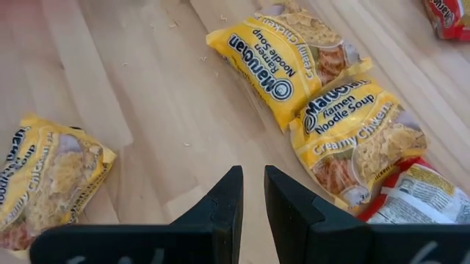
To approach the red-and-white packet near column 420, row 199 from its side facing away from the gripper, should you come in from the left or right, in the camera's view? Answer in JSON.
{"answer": "right"}
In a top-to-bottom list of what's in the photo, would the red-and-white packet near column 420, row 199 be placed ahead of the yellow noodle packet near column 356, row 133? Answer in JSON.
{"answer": "no"}
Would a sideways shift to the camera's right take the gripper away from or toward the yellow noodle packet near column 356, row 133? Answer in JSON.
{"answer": "toward"}
